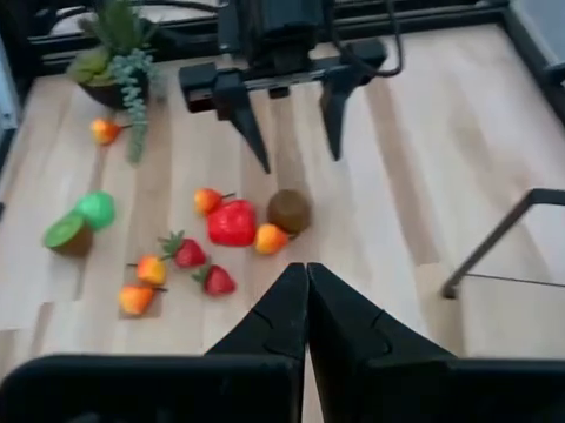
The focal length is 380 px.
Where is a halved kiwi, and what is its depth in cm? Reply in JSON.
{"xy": [70, 236], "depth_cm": 40.5}
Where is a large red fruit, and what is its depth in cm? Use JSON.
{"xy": [231, 221], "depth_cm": 41.9}
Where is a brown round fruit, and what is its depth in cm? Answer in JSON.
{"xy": [288, 209], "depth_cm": 41.3}
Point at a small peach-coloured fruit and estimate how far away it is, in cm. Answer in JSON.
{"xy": [271, 235], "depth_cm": 40.1}
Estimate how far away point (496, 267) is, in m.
0.392
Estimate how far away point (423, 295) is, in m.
0.383
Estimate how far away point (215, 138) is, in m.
0.510
